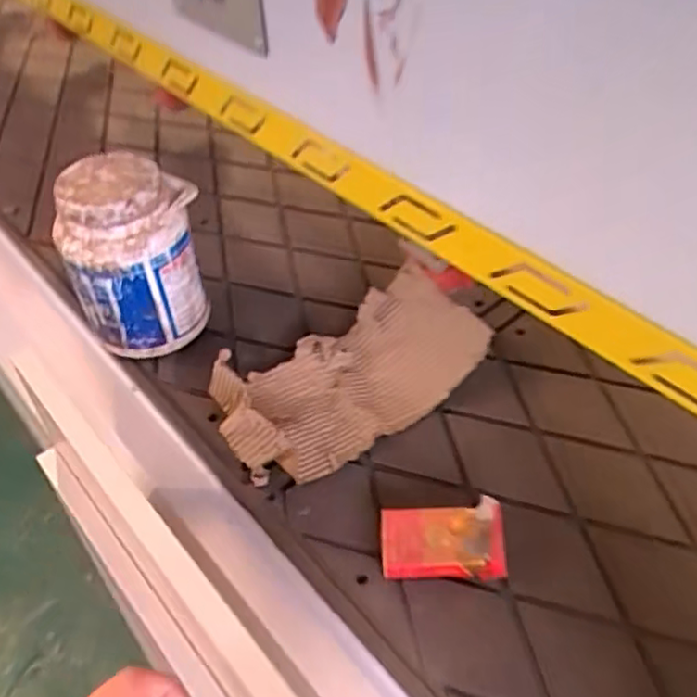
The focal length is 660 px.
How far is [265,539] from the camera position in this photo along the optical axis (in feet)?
2.032

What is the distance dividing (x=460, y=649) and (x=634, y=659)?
0.443ft

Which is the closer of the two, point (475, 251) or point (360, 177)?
point (475, 251)

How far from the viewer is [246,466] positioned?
25.82 inches

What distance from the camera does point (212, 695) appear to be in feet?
1.583

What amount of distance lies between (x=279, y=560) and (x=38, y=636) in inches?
41.13

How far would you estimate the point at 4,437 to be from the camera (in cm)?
163.9

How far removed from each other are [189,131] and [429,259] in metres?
0.571

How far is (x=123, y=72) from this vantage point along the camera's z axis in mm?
1194

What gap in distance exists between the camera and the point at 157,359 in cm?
74.9

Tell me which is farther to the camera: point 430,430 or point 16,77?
point 16,77

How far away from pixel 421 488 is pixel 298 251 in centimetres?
39.2

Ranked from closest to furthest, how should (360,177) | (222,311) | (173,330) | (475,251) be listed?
1. (475,251)
2. (360,177)
3. (173,330)
4. (222,311)

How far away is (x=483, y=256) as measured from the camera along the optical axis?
0.492 meters

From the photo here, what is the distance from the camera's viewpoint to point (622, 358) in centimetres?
44.2

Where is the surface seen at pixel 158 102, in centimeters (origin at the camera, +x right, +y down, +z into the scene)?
(-30.9, -39.9, 107.1)

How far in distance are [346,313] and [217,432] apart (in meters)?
0.233

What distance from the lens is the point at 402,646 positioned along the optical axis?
547mm

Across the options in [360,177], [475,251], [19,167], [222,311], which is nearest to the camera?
[475,251]

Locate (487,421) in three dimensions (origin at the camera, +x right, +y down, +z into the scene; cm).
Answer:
(14.7, 7.6, 69.4)

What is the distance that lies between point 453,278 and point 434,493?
23.2 centimetres

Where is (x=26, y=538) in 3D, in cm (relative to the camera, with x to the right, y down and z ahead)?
(-72.4, 42.6, 148.4)

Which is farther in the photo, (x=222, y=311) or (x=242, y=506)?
(x=222, y=311)
